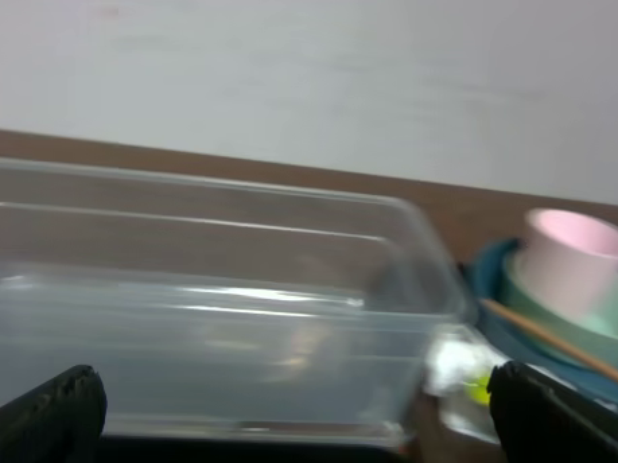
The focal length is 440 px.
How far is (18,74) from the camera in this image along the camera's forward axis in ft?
1.77

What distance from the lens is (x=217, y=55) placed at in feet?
1.77

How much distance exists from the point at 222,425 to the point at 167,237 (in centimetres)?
14.6

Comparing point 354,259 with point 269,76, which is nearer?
point 354,259

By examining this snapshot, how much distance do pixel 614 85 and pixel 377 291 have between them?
483 mm

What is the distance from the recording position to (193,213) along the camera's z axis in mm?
322

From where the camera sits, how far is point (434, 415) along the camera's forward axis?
0.961 feet

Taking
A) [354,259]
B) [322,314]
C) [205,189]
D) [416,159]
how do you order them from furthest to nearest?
[416,159] → [354,259] → [205,189] → [322,314]

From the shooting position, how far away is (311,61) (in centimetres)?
54.9

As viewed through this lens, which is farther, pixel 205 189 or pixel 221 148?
pixel 221 148

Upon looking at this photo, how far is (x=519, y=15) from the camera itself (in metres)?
0.53

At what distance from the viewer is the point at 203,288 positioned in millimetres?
349

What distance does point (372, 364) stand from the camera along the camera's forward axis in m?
0.24

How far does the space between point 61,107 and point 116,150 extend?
9.0 cm

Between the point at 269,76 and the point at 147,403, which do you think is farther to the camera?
the point at 269,76

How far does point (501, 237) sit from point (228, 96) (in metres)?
0.38

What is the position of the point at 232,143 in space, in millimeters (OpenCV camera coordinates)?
(-106, -121, 597)

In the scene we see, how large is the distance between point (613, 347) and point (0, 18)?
0.71 metres

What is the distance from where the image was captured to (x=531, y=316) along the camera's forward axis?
13.63 inches

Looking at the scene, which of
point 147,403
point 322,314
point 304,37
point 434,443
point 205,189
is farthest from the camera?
point 304,37

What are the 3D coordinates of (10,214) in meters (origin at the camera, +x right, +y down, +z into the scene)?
(-0.215, -0.012, 0.303)

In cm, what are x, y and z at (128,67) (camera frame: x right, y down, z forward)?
(-22.8, -20.7, 54.2)

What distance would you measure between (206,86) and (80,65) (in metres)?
0.16
